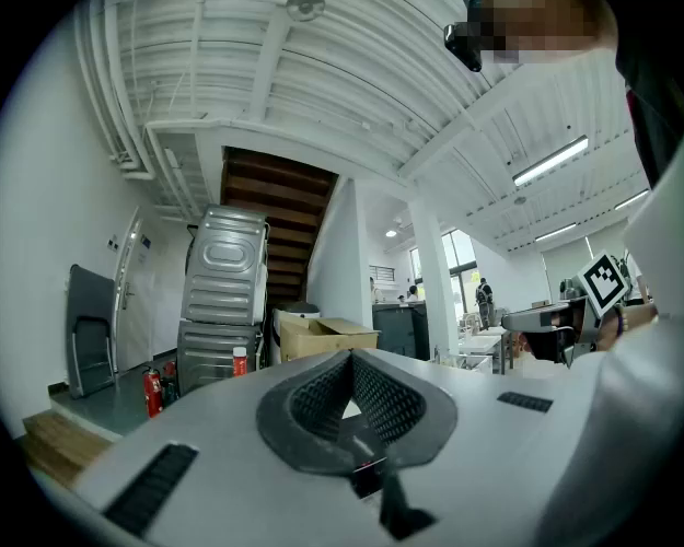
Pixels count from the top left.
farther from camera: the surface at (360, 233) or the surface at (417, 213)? The surface at (417, 213)
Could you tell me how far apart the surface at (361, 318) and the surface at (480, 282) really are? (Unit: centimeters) 514 centimeters
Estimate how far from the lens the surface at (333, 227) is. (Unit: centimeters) 204 centimeters
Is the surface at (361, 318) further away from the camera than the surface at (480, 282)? No
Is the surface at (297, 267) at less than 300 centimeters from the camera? Yes
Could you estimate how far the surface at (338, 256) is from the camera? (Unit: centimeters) 180 centimeters
